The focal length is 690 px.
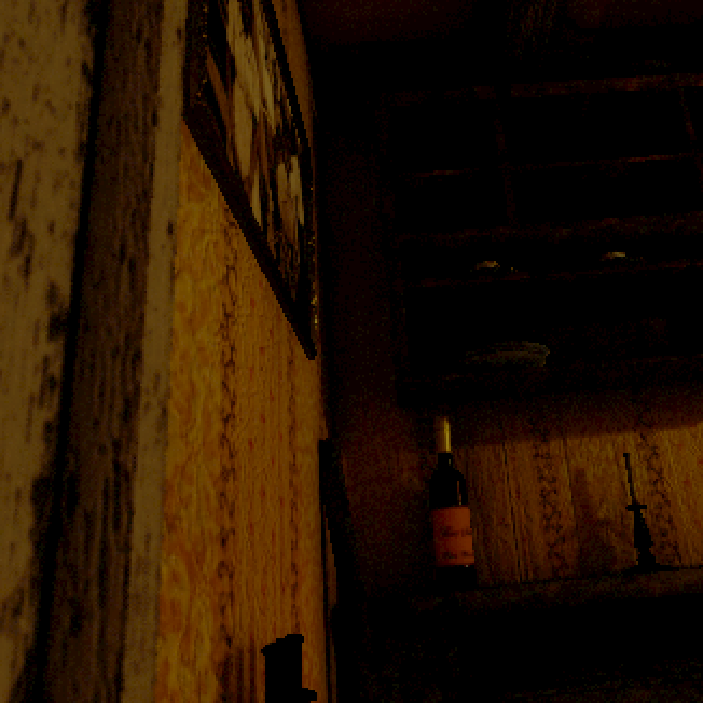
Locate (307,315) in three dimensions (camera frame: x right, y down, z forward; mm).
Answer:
(-100, -93, 1718)

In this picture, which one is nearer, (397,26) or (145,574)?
(145,574)

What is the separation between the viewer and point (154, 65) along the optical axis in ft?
1.88

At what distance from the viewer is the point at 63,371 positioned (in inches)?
18.7

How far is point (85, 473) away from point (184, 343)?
31cm

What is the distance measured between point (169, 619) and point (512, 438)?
1.57 metres

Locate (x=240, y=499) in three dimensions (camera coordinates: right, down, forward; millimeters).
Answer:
(-142, 194, 962)

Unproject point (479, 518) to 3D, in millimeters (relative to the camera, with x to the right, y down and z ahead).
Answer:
(386, 486, 2034)

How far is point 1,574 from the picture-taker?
1.30ft

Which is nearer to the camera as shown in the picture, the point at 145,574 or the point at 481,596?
the point at 145,574

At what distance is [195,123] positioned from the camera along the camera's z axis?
32.2 inches

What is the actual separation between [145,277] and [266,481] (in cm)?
67

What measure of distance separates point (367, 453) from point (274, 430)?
92 centimetres

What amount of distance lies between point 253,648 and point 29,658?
1.99 ft

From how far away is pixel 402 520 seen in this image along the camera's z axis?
6.74 ft

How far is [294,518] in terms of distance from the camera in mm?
1369

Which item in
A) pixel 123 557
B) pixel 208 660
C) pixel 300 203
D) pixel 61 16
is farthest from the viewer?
pixel 300 203

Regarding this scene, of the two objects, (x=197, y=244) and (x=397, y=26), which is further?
(x=397, y=26)

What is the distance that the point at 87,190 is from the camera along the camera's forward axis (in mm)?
524

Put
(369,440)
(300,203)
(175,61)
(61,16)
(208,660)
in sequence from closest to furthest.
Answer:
(61,16) < (175,61) < (208,660) < (300,203) < (369,440)

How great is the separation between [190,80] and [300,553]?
94 cm

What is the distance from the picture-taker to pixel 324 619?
5.53 ft

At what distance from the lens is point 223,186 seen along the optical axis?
0.95m
